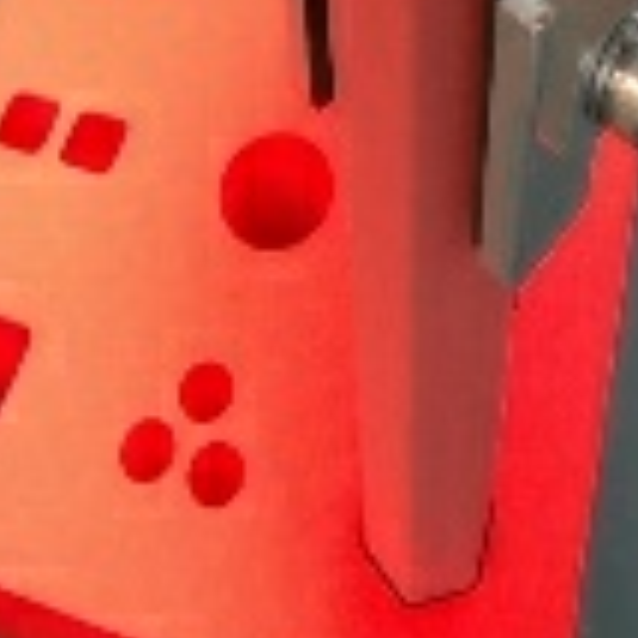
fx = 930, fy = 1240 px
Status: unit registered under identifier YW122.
**Question:** Looking at this photo, what's the depth of the spot at x=80, y=80?
**Answer:** Somewhere near 318 mm.

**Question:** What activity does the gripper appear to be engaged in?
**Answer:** The gripper appears to be positioned over a surface marked with red shapes, although the exact task is unclear.

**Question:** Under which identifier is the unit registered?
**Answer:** The unit is registered under the identifier YW122.

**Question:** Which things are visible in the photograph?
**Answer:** Gripper finger, metal hardware, orange surface, red round and squarish shapes

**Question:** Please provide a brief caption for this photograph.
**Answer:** Close view from a robotic gripper under reddish light

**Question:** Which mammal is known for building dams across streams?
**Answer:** The beaver

**Question:** What's the distance between the spot at x=2, y=479 and the spot at x=56, y=283?
**Answer:** They're about 49 mm apart.

